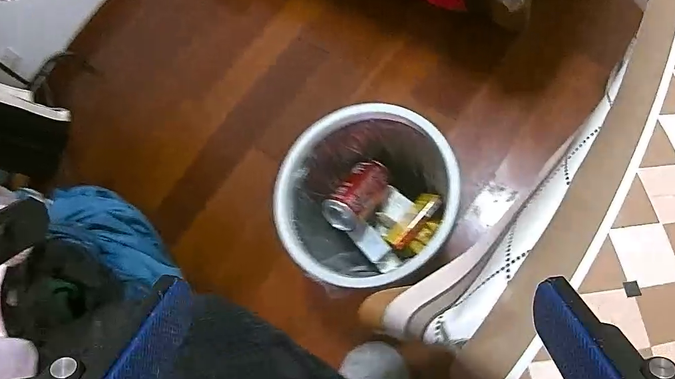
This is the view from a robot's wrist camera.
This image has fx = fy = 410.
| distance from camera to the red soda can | 60 cm |
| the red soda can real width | 7 cm |
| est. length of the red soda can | 12 cm |
